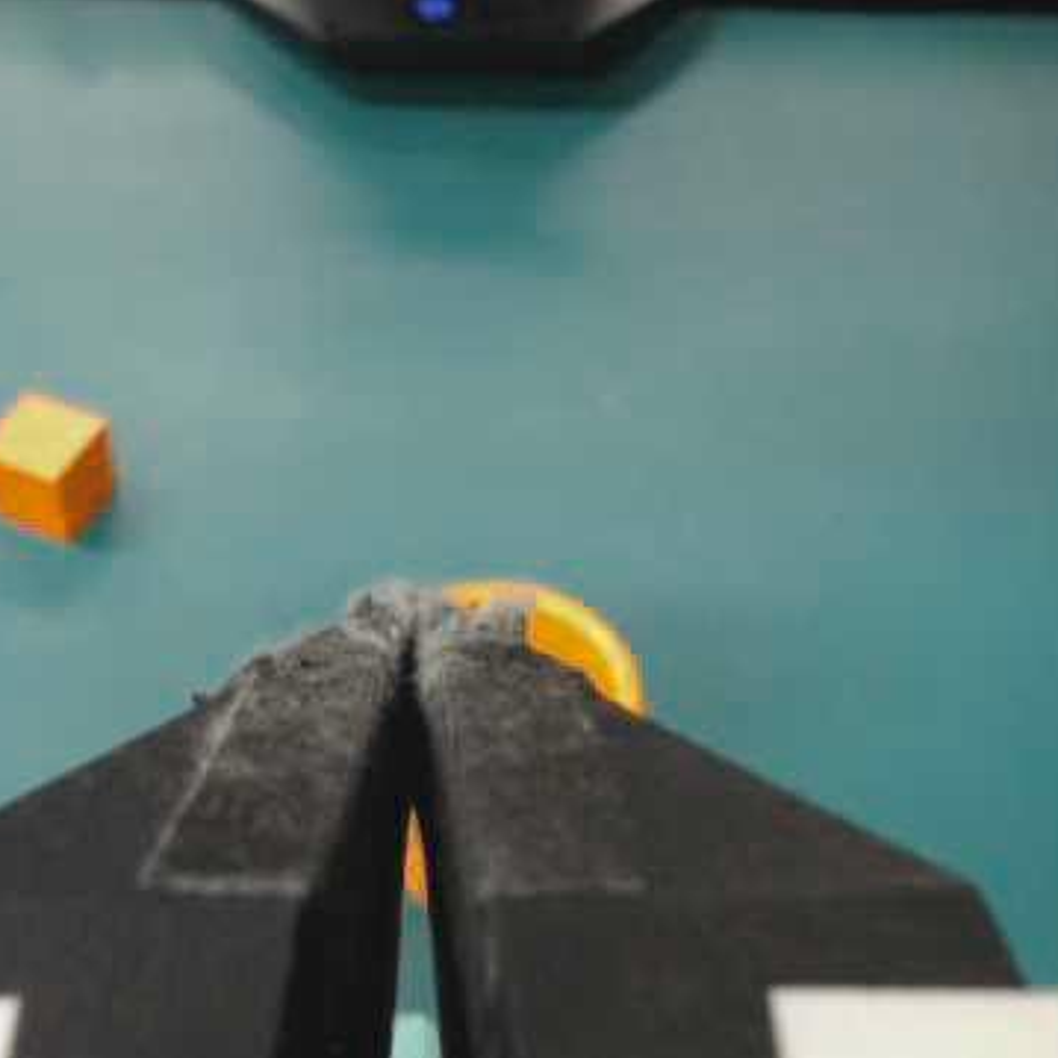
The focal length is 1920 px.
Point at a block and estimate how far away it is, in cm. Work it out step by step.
Pixel: (45, 464)
Opposite edges: (23, 525), (73, 409)
Span in pixels = sqrt((73 - 23)^2 + (525 - 409)^2) = 126 px
Actual span: about 3.3 cm
Depth = focal length * actual span / span in pixels = 1920 * 3.3 / 126 = 50.3 cm
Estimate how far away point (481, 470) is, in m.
0.527
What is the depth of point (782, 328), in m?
0.567
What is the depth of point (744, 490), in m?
0.526
